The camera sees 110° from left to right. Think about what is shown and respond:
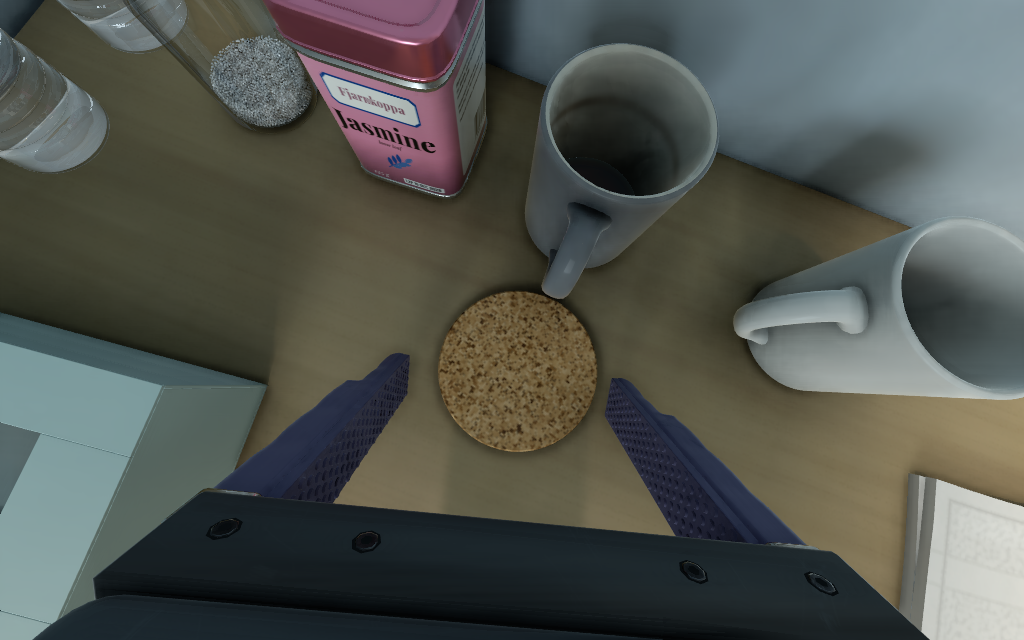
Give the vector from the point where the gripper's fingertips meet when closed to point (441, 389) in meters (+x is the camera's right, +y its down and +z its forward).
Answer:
(-0.041, 0.005, 0.014)

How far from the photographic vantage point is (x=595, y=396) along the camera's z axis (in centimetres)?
23.0

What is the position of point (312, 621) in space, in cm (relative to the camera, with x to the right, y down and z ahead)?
(-2.7, 4.1, 4.8)

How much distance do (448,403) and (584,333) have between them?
96 millimetres

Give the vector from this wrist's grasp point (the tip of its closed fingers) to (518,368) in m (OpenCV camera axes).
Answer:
(0.006, -0.007, 0.019)

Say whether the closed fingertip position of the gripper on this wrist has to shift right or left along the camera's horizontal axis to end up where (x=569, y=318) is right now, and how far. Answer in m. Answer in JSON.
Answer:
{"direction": "right", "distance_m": 0.039}

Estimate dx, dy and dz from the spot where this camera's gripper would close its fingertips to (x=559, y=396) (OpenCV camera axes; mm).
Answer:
(31, 10, 17)

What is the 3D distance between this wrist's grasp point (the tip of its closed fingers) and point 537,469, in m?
0.058

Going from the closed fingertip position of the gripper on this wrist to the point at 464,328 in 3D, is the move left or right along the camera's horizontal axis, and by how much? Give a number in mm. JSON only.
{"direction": "left", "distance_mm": 28}

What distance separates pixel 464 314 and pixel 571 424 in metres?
0.095

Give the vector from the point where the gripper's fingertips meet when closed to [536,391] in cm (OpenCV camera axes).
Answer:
(1.7, 0.7, 1.7)

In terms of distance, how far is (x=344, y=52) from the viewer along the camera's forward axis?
5.74 inches

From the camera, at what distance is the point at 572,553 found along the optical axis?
6.5 centimetres

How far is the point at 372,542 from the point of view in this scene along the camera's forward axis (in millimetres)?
62

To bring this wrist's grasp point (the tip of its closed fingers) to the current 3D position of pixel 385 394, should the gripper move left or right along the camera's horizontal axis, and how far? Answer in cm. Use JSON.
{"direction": "left", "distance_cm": 5.5}

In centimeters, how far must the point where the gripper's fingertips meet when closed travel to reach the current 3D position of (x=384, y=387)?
7.2

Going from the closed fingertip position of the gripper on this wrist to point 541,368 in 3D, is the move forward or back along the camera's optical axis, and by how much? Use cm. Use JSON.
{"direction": "forward", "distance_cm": 2.0}

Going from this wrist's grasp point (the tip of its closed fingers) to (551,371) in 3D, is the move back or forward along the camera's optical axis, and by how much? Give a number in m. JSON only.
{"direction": "forward", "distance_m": 0.020}

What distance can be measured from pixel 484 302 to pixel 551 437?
0.305 ft

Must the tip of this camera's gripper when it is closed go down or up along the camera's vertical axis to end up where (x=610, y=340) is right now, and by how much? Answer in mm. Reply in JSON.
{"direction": "up", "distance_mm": 24}
